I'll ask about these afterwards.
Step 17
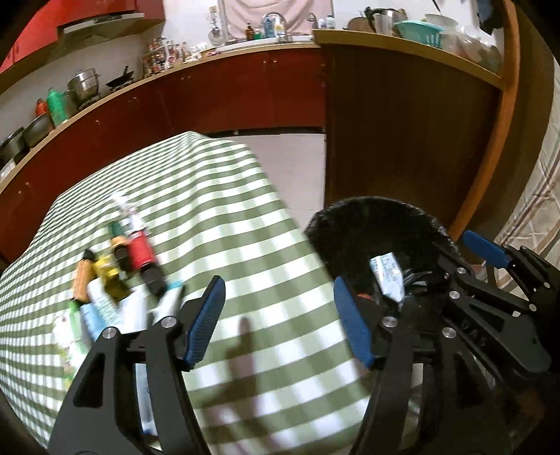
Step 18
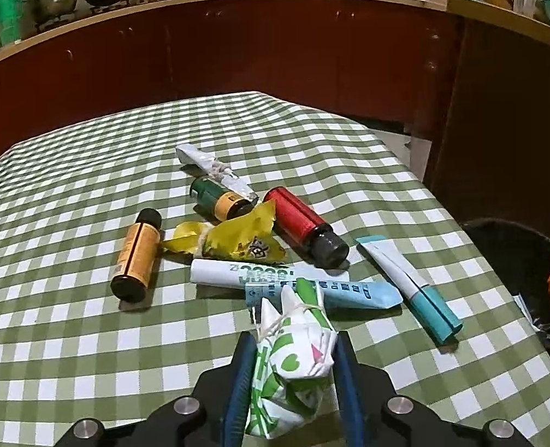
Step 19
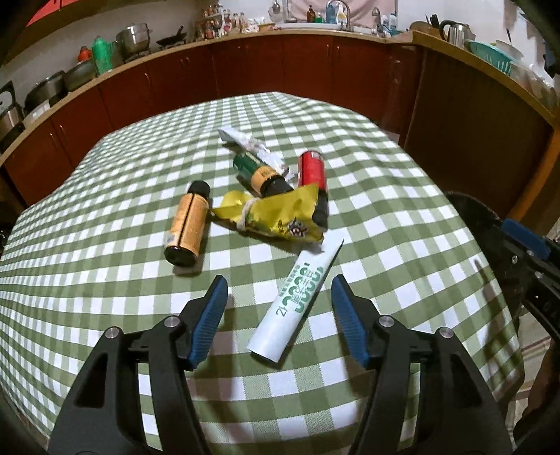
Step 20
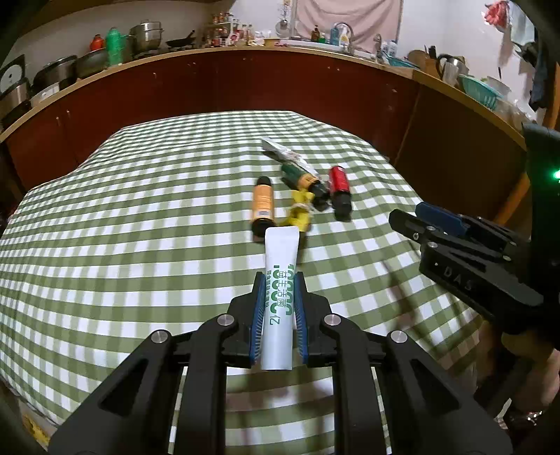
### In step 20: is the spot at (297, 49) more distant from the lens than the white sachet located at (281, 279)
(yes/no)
yes

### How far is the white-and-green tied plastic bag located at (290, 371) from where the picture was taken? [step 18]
I'd say 9.3 centimetres.

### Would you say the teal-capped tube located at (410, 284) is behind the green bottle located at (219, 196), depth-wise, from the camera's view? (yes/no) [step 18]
no

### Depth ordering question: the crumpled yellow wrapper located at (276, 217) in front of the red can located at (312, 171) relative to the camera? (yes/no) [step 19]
yes

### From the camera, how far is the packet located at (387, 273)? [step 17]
I'd say 28.8 centimetres.

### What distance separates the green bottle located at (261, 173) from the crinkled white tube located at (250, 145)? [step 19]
Straight line: 6.3 centimetres.

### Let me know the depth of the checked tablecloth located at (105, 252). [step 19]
It's 15.1 centimetres away.

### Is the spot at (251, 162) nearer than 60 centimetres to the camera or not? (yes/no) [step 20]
yes

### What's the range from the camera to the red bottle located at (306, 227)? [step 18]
It's roughly 21.1 centimetres from the lens.

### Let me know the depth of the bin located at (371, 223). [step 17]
The bin located at (371, 223) sits about 29.8 centimetres away.

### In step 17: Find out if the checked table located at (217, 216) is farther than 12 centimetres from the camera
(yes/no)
yes

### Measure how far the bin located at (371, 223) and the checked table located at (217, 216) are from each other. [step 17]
About 21.7 centimetres.

